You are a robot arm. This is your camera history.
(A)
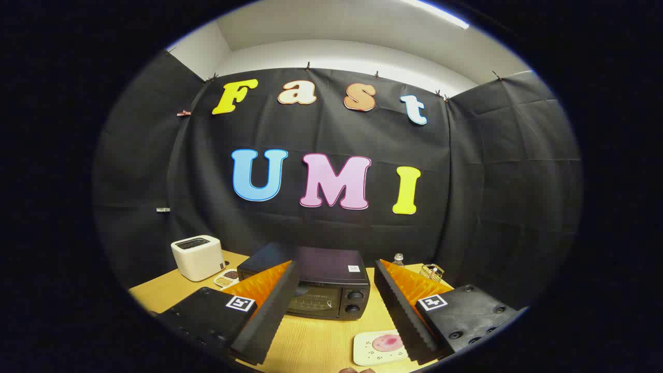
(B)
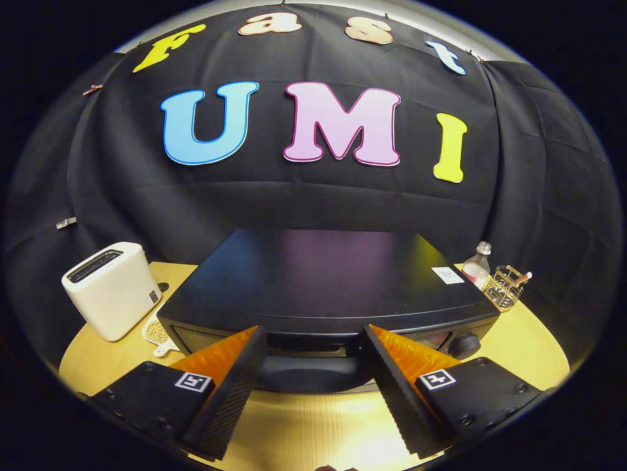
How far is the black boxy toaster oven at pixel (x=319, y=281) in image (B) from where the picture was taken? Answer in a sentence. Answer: The camera is 0.197 m from the black boxy toaster oven at pixel (x=319, y=281) in image (B).
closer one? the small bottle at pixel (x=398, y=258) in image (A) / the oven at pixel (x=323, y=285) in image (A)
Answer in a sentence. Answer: That would be the oven.
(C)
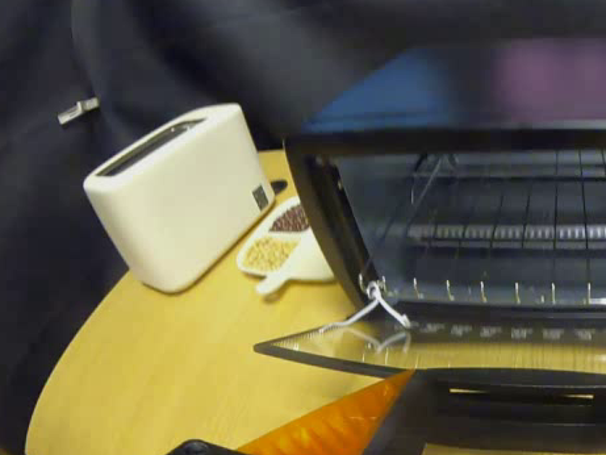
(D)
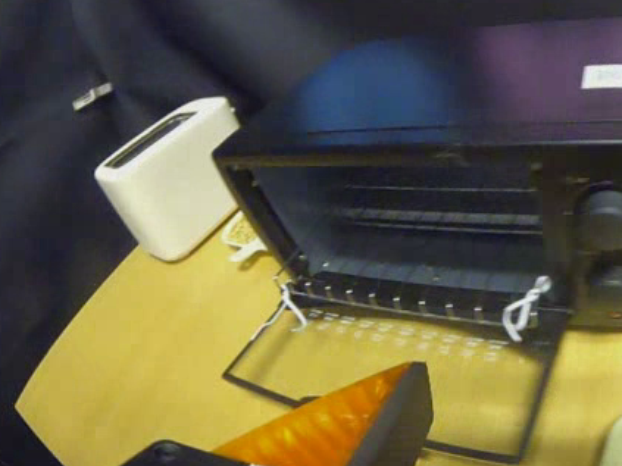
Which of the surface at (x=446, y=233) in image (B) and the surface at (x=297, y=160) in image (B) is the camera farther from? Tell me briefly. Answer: The surface at (x=446, y=233) in image (B), by depth.
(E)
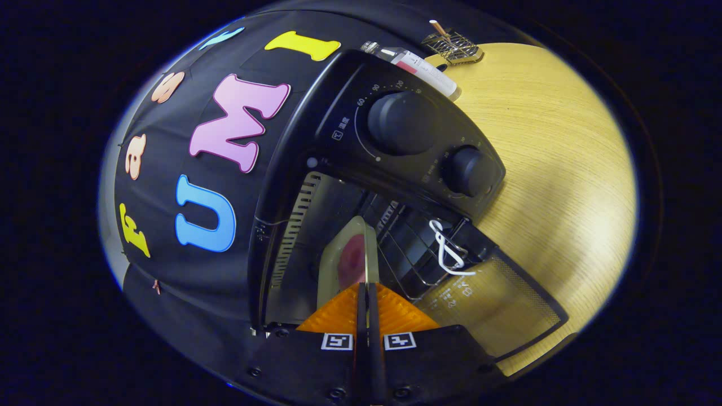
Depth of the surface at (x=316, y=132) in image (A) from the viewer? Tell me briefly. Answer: Approximately 0.876 m.
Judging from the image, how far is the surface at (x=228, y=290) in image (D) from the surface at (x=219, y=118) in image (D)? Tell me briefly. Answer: Straight line: 0.264 m.
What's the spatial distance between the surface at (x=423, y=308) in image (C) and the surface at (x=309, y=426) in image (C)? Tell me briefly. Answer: 0.207 m or so.
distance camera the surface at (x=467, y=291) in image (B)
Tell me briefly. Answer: Around 0.174 m.
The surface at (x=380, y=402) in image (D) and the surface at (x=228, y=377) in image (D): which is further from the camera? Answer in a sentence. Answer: The farther one is the surface at (x=228, y=377) in image (D).
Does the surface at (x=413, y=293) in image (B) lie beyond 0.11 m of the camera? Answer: Yep
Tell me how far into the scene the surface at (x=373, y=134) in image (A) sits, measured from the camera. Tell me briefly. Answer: Depth: 0.918 m.
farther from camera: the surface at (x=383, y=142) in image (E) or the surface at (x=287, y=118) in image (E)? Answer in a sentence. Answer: The surface at (x=287, y=118) in image (E) is the farther one.
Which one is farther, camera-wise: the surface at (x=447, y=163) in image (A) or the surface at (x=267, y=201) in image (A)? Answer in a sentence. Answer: It would be the surface at (x=447, y=163) in image (A).
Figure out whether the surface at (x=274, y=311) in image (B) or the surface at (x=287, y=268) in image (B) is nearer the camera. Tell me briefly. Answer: Should be the surface at (x=274, y=311) in image (B).
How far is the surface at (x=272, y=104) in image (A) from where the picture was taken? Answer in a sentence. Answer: That's 0.846 m.
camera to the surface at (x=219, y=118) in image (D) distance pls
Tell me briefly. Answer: 0.649 m, roughly.
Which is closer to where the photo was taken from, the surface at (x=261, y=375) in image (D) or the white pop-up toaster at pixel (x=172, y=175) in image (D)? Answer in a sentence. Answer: The closer one is the surface at (x=261, y=375) in image (D).
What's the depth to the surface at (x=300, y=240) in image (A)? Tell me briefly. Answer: Estimated at 0.844 m.
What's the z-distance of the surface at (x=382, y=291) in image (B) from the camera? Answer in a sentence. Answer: The surface at (x=382, y=291) in image (B) sits about 0.182 m away.
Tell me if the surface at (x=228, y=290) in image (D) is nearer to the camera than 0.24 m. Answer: Nope
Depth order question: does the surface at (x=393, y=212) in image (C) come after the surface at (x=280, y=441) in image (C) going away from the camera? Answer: Yep
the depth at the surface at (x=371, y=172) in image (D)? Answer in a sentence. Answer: It's about 0.463 m away.
